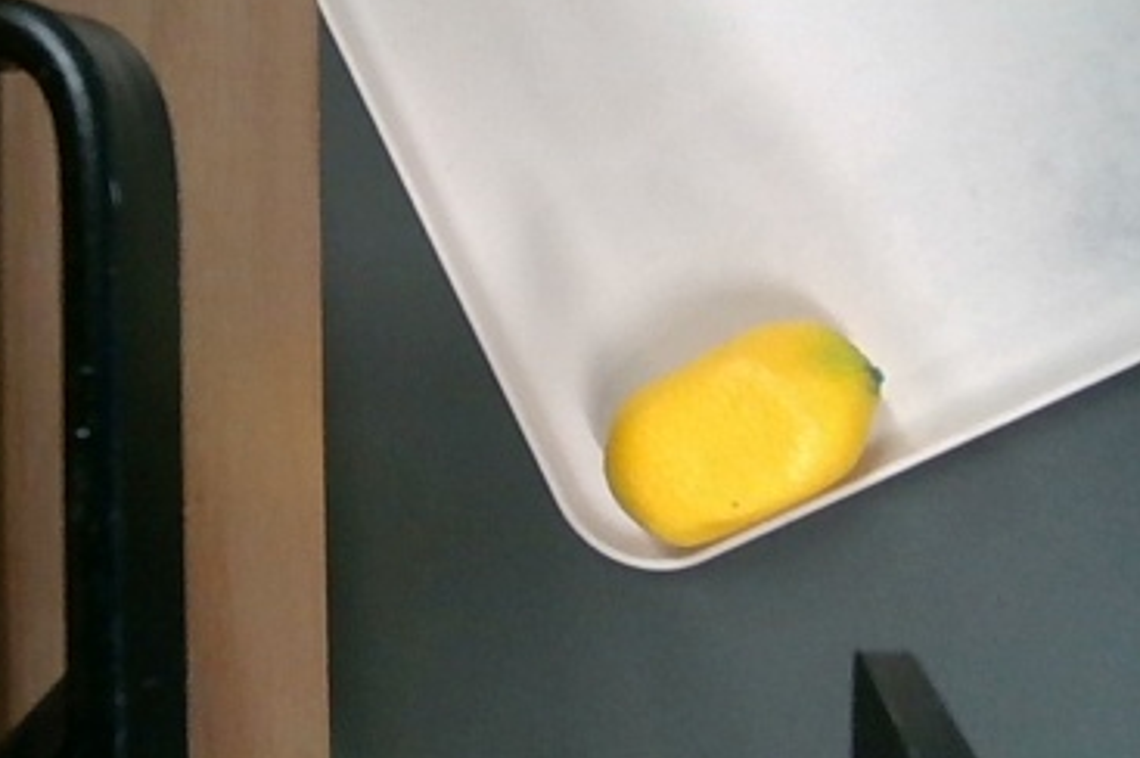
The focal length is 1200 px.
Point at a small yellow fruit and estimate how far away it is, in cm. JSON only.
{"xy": [753, 430], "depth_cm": 32.7}
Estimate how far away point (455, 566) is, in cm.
40.6
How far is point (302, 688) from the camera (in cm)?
20.9
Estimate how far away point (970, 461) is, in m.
0.35
